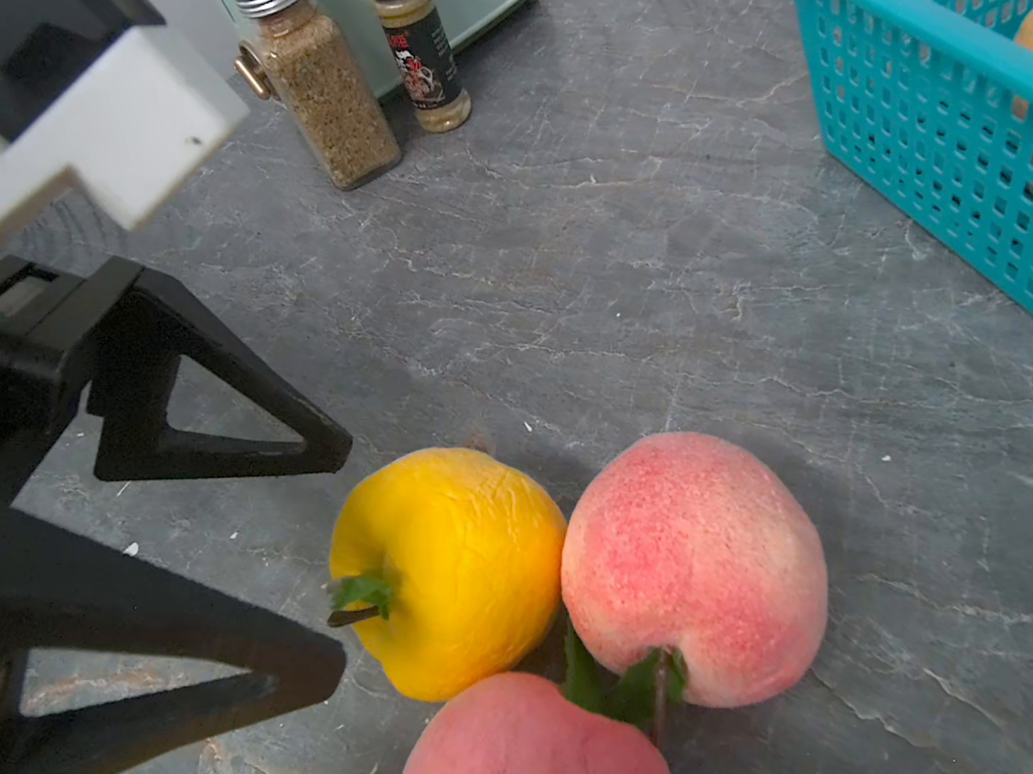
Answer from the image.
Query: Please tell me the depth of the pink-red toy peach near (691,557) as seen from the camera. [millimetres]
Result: That's 158 millimetres.
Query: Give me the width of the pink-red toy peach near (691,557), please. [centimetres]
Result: Approximately 7.3 centimetres.
